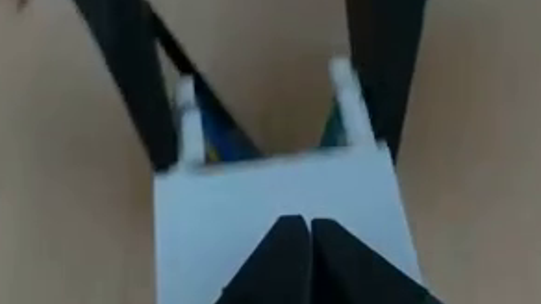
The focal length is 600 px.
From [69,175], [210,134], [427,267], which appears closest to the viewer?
[210,134]

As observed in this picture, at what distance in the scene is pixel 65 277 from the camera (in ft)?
0.583

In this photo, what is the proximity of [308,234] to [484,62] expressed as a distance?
12.8cm

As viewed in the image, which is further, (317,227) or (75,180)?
(75,180)

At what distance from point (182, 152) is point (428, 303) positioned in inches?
2.83

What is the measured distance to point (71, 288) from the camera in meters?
0.176

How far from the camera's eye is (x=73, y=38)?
0.221m

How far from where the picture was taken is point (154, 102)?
133 mm

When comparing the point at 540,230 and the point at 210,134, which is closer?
the point at 210,134

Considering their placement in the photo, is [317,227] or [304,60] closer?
[317,227]

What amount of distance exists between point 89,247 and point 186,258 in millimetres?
78

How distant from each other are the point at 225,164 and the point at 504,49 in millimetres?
118

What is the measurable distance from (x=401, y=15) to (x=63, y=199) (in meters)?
0.119

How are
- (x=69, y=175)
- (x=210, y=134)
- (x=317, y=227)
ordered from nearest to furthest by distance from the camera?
(x=317, y=227), (x=210, y=134), (x=69, y=175)

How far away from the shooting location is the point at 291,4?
0.219 meters

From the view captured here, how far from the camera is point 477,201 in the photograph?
0.176 m

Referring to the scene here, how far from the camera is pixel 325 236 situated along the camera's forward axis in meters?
0.095

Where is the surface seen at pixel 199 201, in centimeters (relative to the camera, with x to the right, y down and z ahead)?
(-1.4, 1.0, 12.1)

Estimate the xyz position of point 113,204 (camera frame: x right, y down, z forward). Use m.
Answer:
(-0.049, 0.017, 0.187)

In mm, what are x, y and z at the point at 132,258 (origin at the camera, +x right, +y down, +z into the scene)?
(-41, 32, 178)

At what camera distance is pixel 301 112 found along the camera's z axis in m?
0.197

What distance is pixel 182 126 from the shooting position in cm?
13.5

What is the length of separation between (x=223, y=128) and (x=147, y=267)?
5.6cm
